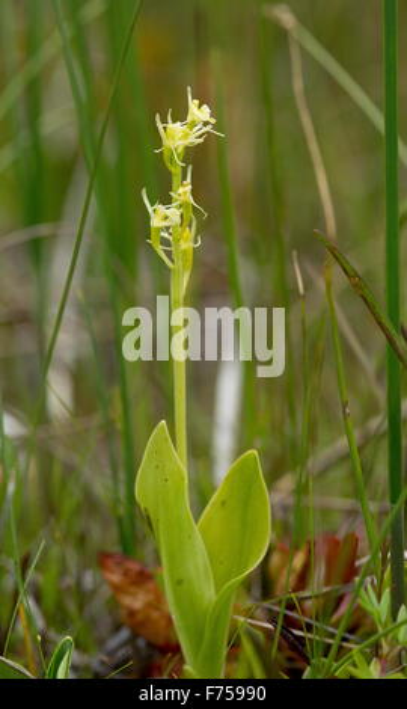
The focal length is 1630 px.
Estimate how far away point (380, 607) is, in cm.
37.8
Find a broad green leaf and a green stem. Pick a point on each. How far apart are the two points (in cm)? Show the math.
Broad green leaf: pixel (175, 539), depth ~ 37.7 cm
Green stem: pixel (177, 362), depth ~ 38.2 cm
Gap across the image ~ 4.1 cm
Depth gap = 38.2 - 37.7 = 0.5 cm
Distance = sqrt(gap across the image**2 + depth gap**2) = sqrt(4.1**2 + 0.5**2) = 4.1 cm
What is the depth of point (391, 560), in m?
0.394
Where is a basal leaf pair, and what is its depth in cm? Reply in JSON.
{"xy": [202, 545], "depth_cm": 37.8}
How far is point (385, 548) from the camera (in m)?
0.395
